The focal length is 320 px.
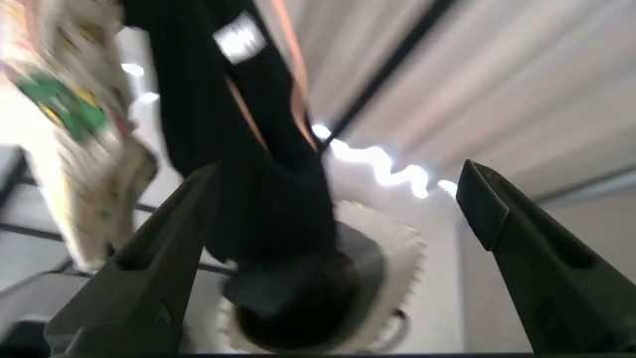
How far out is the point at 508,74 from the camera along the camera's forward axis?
939 millimetres

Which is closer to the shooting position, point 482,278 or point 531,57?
point 531,57

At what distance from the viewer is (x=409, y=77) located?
1.033 meters

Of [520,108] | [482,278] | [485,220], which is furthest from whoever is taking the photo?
[482,278]

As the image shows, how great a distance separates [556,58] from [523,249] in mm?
966

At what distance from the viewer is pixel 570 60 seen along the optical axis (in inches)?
33.52

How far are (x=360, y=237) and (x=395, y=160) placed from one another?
58.3cm

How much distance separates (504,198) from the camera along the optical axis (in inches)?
6.85

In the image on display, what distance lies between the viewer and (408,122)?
49.09 inches

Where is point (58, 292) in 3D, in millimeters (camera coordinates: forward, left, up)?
(712, 578, -254)

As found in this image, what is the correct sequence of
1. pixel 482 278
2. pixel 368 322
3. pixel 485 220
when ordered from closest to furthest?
pixel 485 220 < pixel 368 322 < pixel 482 278

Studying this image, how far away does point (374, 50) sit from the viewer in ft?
3.163

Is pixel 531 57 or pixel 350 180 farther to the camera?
pixel 350 180

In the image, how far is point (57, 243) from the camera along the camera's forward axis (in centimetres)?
96.7

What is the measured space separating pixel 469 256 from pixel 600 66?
0.864m

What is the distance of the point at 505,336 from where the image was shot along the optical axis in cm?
117.5

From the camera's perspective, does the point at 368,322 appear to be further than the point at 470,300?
No

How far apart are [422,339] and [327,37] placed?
1.146 metres

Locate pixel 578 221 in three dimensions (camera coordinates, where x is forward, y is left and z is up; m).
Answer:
(1.079, -0.890, -0.141)

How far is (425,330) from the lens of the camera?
126.1 centimetres

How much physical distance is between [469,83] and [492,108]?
0.152 m

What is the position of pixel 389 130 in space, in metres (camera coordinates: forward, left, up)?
(1.316, -0.297, 0.199)

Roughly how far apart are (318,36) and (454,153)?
0.776m
